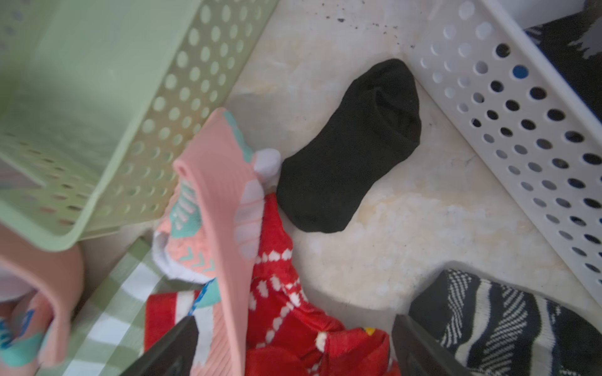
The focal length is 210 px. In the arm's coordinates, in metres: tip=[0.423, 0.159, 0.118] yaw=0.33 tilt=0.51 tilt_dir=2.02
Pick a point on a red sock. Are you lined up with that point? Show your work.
Red sock: pixel (280, 293)
Spot straight below the gripper: (305, 263)
Gap right in the image ~ -0.022 m
Gap up in the image ~ -0.024 m
Image right, in the arm's axes = (cos(yaw), sin(yaw)) = (cos(0.33), sin(0.33)) = (0.946, 0.324)
Image up, in the arm's axes = (-sin(yaw), cos(yaw)) = (-0.324, 0.946)
Move = gap right * image right + gap up * image up = -0.022 * (0.946, 0.324) + (-0.024) * (-0.324, 0.946) = (-0.013, -0.030) m
Goal = tip + move = (0.423, 0.159) + (-0.013, -0.030) = (0.410, 0.129) m
Length of the move = sqrt((-0.013)**2 + (-0.030)**2) = 0.033 m
Lined up (within 0.02 m)? 0.033 >= 0.02, so no
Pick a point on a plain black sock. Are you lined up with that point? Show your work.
Plain black sock: pixel (351, 146)
Spot straight below the gripper: (305, 263)
Gap right in the image ~ 0.040 m
Gap up in the image ~ 0.096 m
Image right, in the arm's axes = (cos(yaw), sin(yaw)) = (cos(0.33), sin(0.33)) = (0.946, 0.324)
Image up, in the arm's axes = (-sin(yaw), cos(yaw)) = (-0.324, 0.946)
Move = gap right * image right + gap up * image up = 0.040 * (0.946, 0.324) + 0.096 * (-0.324, 0.946) = (0.007, 0.104) m
Goal = tip + move = (0.423, 0.159) + (0.007, 0.104) = (0.430, 0.263) m
Length of the move = sqrt(0.007**2 + 0.104**2) = 0.104 m
Lined up (within 0.02 m)? 0.104 >= 0.02, so no
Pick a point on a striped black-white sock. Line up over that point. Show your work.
Striped black-white sock: pixel (488, 319)
Spot straight below the gripper: (305, 263)
Gap right in the image ~ 0.153 m
Gap up in the image ~ -0.039 m
Image right, in the arm's axes = (cos(yaw), sin(yaw)) = (cos(0.33), sin(0.33)) = (0.946, 0.324)
Image up, in the arm's axes = (-sin(yaw), cos(yaw)) = (-0.324, 0.946)
Move = gap right * image right + gap up * image up = 0.153 * (0.946, 0.324) + (-0.039) * (-0.324, 0.946) = (0.157, 0.013) m
Goal = tip + move = (0.423, 0.159) + (0.157, 0.013) = (0.580, 0.172) m
Length of the move = sqrt(0.157**2 + 0.013**2) = 0.158 m
Lined up before the move (within 0.02 m)? 0.158 >= 0.02, so no
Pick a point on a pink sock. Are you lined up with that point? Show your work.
Pink sock: pixel (221, 182)
Spot straight below the gripper: (305, 263)
Gap right in the image ~ -0.050 m
Gap up in the image ~ 0.061 m
Image right, in the arm's axes = (cos(yaw), sin(yaw)) = (cos(0.33), sin(0.33)) = (0.946, 0.324)
Image up, in the arm's axes = (-sin(yaw), cos(yaw)) = (-0.324, 0.946)
Move = gap right * image right + gap up * image up = -0.050 * (0.946, 0.324) + 0.061 * (-0.324, 0.946) = (-0.067, 0.042) m
Goal = tip + move = (0.423, 0.159) + (-0.067, 0.042) = (0.356, 0.201) m
Length of the move = sqrt((-0.067)**2 + 0.042**2) = 0.079 m
Lined up (within 0.02 m)? 0.079 >= 0.02, so no
